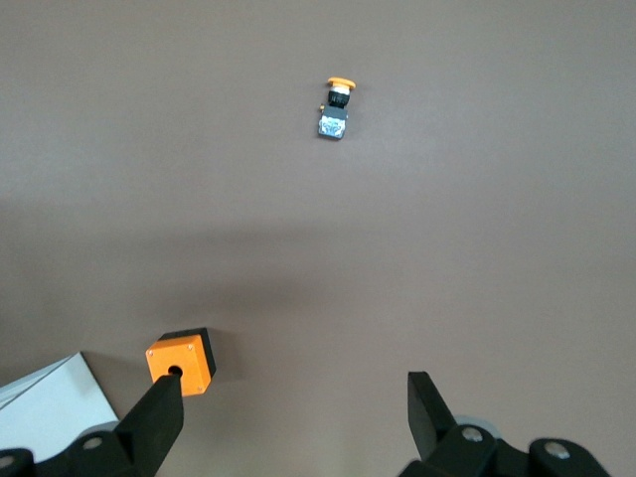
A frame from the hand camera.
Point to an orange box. [182, 362]
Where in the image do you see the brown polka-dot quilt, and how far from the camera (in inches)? Not in the image.
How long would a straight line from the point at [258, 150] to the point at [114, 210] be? 9.4 inches.
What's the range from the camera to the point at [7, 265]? 23.4 inches.
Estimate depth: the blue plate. Not visible.
